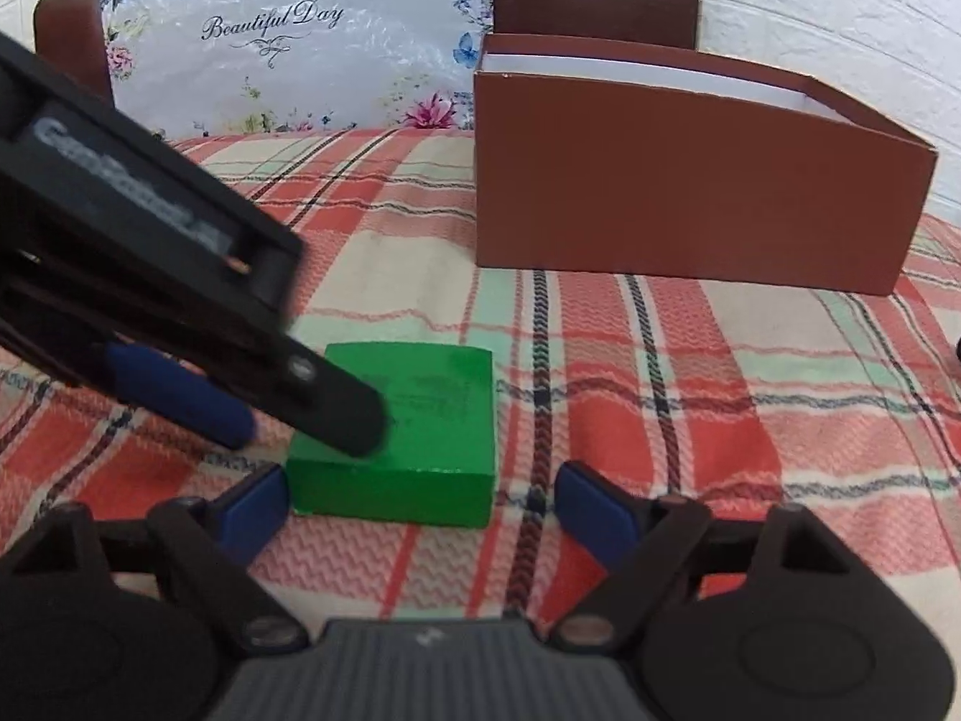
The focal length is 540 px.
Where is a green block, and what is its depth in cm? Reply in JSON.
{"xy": [434, 473], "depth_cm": 12.1}
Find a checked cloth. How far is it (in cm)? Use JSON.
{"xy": [740, 398], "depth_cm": 18.3}
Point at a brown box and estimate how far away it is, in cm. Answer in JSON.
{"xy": [629, 159], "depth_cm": 22.5}
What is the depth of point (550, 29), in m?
0.434
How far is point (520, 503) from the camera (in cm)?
14.8
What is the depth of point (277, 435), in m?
0.171
